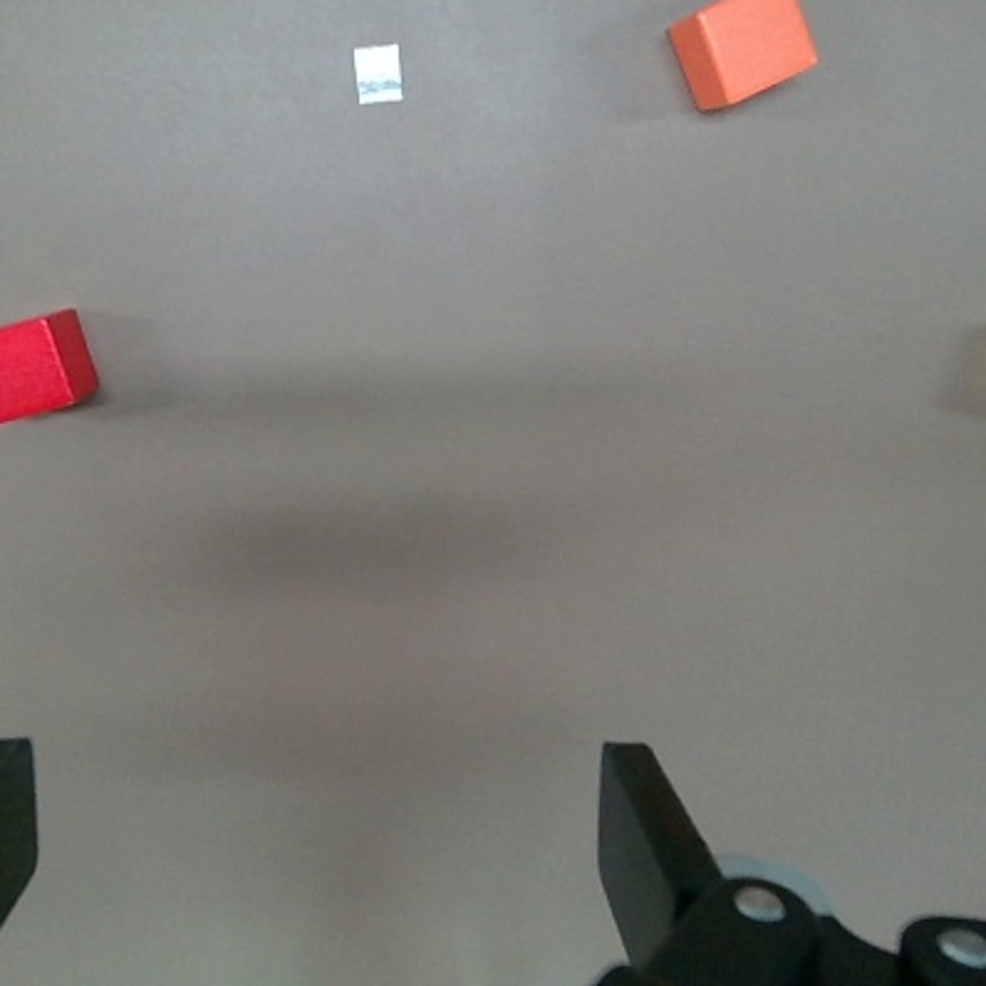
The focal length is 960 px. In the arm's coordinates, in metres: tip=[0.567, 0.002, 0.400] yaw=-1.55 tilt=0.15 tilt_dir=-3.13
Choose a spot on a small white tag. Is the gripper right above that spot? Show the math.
Small white tag: pixel (380, 75)
Where the gripper would land: (363, 344)
Offset right in the picture ≈ 0.013 m
Offset up in the picture ≈ 0.150 m
Picture right, in the arm's axes = (cos(yaw), sin(yaw)) = (cos(-1.55), sin(-1.55)) = (0.021, -1.000)
Picture up, in the arm's axes = (-sin(yaw), cos(yaw)) = (1.000, 0.021)
Move = offset right × picture right + offset up × picture up = 0.013 × (0.021, -1.000) + 0.150 × (1.000, 0.021) = (0.150, -0.010) m
Target = tip + move = (0.567, 0.002) + (0.150, -0.010) = (0.717, -0.008) m
Length of the move = √(0.150² + (-0.010)²) = 0.150 m
Lined up (within 0.02 m)? 0.150 ≥ 0.02, so no
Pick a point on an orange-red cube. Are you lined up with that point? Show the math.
Orange-red cube: pixel (744, 40)
Where the gripper would land: (363, 344)
Offset right in the picture ≈ 0.195 m
Offset up in the picture ≈ 0.159 m
Picture right, in the arm's axes = (cos(yaw), sin(yaw)) = (cos(-1.55), sin(-1.55)) = (0.021, -1.000)
Picture up, in the arm's axes = (-sin(yaw), cos(yaw)) = (1.000, 0.021)
Move = offset right × picture right + offset up × picture up = 0.195 × (0.021, -1.000) + 0.159 × (1.000, 0.021) = (0.163, -0.192) m
Target = tip + move = (0.567, 0.002) + (0.163, -0.192) = (0.730, -0.190) m
Length of the move = √(0.163² + (-0.192)²) = 0.252 m
Lined up (within 0.02 m)? 0.252 ≥ 0.02, so no
